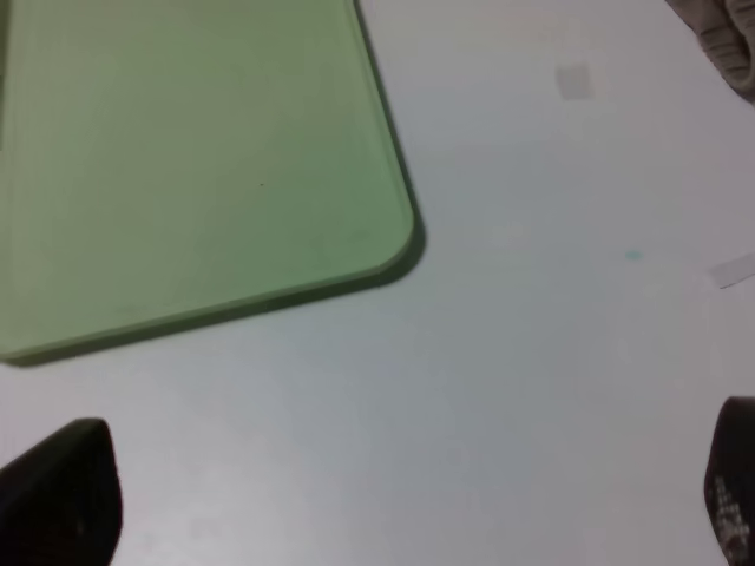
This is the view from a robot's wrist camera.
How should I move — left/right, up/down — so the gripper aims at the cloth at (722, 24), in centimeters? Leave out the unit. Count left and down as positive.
(-21, -5)

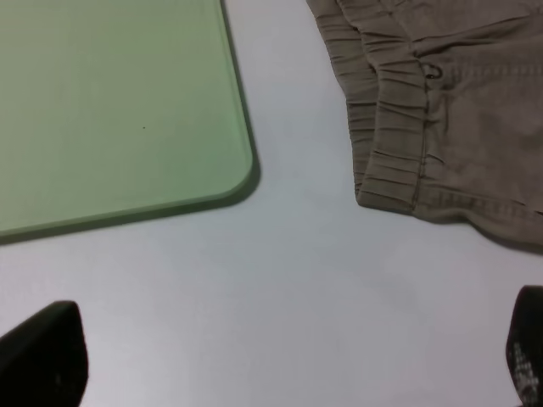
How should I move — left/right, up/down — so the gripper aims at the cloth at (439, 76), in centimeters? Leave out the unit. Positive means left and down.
(-14, -1)

